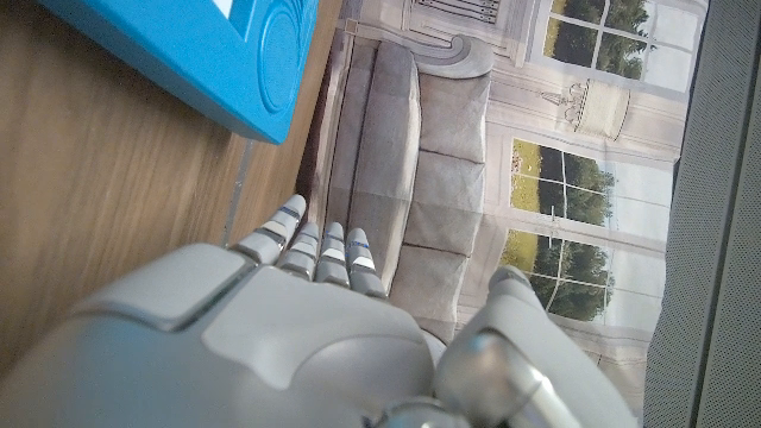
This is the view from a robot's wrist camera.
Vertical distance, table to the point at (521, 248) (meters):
0.50
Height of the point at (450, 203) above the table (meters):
0.32
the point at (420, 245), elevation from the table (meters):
0.29
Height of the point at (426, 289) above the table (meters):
0.33
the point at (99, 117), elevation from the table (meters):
0.00
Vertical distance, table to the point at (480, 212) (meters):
0.39
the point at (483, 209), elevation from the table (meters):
0.39
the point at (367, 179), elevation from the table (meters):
0.14
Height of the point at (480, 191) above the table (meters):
0.38
